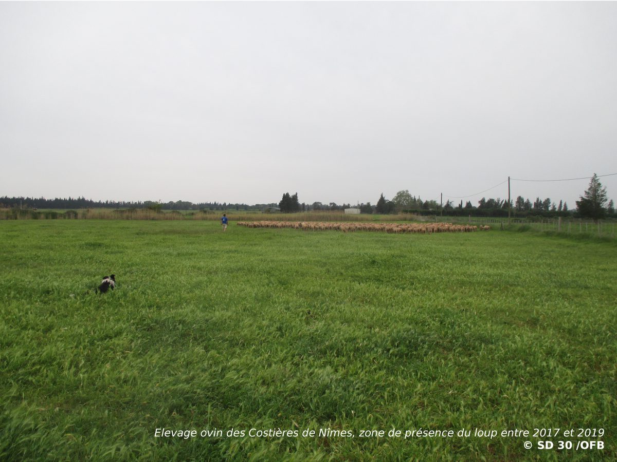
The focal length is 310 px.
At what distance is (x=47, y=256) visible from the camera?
28.0 ft

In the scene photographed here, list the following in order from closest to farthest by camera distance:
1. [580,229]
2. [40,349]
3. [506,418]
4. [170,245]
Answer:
[506,418] → [40,349] → [170,245] → [580,229]

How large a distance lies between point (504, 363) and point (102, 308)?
16.5 ft

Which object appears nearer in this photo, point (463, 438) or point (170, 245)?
point (463, 438)

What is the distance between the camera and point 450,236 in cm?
2045

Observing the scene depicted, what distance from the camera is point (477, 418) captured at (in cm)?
235

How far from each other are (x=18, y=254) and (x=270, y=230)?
15.6 metres

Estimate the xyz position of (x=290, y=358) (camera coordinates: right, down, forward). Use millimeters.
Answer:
(-185, 1298, 3117)

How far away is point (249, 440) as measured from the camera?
6.78ft

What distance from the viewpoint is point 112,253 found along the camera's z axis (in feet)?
31.2

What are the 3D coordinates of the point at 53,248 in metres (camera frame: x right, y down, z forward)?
(-8.44, 0.57, 10.16)

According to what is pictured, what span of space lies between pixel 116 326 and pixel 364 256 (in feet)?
22.7

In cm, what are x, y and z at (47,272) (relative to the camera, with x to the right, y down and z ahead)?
(-547, 87, 642)

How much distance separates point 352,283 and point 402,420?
400 cm

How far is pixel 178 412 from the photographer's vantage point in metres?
2.30

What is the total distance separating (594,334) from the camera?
3898 millimetres

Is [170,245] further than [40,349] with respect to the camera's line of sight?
Yes

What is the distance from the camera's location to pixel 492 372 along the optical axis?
3008mm

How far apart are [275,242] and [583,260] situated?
1164cm

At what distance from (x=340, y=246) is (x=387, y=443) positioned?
35.6ft

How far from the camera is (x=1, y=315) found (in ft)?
12.4

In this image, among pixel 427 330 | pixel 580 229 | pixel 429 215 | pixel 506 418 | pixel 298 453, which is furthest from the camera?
pixel 429 215

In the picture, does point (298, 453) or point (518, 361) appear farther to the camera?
point (518, 361)
